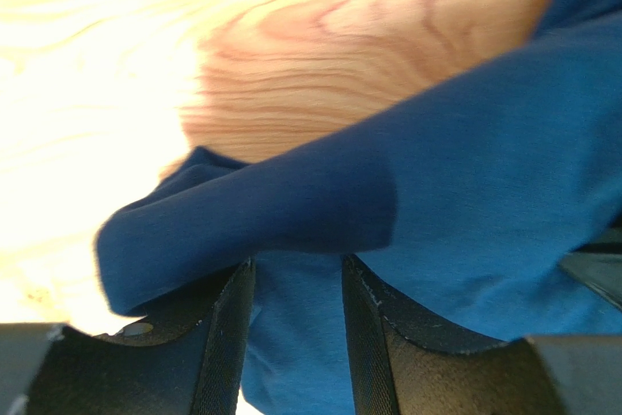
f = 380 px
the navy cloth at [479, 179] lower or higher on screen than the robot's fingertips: Higher.
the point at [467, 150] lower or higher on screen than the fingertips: Higher.
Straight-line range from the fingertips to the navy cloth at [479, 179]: 7 centimetres.
